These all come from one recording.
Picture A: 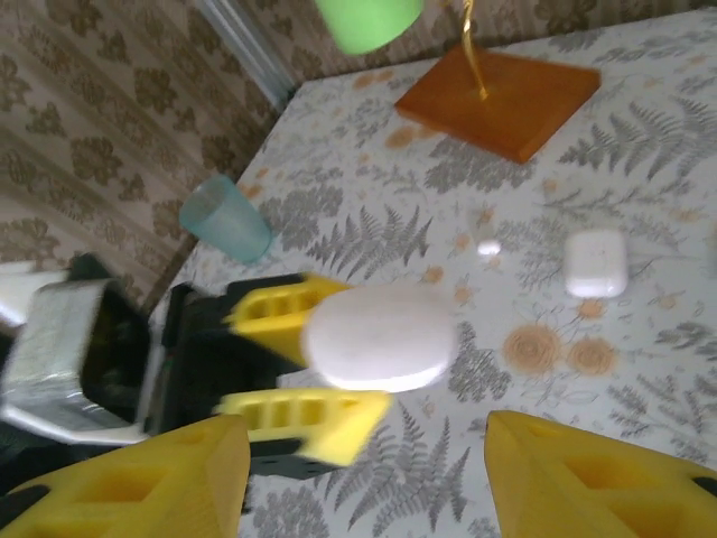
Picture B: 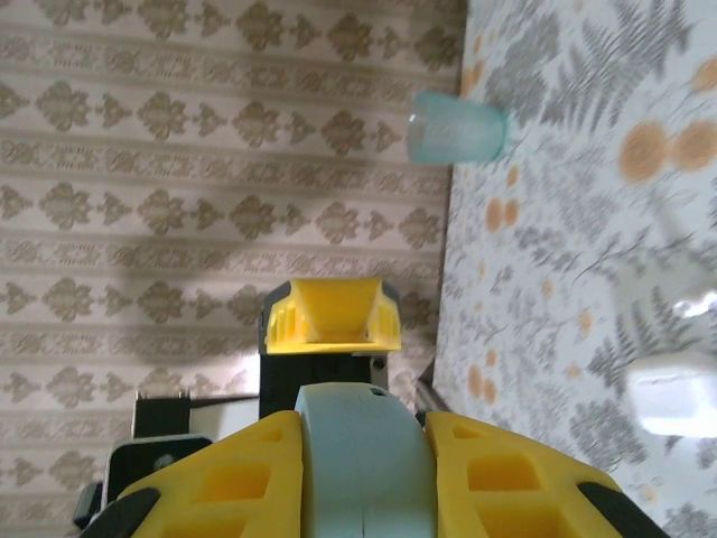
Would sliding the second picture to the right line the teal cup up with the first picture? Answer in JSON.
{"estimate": "no"}
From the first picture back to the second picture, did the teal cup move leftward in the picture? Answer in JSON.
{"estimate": "no"}
